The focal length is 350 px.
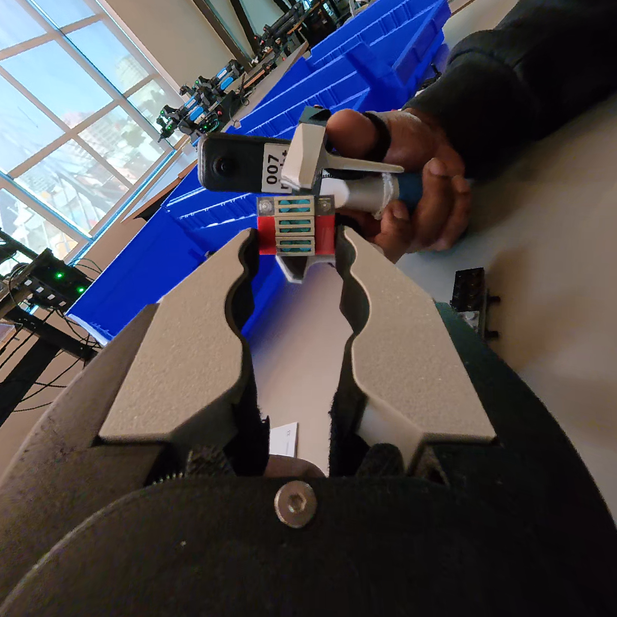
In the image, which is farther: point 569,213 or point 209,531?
point 569,213

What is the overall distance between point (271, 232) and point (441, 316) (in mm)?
75

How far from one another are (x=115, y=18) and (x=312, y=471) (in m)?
4.886

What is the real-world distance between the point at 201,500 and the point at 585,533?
0.057 metres

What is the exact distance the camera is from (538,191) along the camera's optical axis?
23.8 centimetres

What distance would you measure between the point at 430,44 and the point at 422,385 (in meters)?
0.578

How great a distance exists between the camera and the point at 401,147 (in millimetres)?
221

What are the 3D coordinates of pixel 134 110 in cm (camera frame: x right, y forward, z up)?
(-182.8, 333.1, 210.2)

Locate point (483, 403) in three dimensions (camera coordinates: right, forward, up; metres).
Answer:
(0.034, 0.073, -0.018)

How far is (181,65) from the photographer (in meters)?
3.845

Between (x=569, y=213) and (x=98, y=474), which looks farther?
(x=569, y=213)

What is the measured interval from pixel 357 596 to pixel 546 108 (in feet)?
1.050

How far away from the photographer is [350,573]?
48mm

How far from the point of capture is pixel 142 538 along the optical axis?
50mm

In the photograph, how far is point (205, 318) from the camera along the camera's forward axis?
9.0 centimetres

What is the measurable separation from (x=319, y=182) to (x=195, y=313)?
0.499 ft

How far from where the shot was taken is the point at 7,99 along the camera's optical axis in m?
2.420

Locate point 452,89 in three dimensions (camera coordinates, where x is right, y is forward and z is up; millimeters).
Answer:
(109, 248, 168)

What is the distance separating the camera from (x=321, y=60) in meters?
0.637

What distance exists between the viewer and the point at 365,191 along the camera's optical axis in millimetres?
218
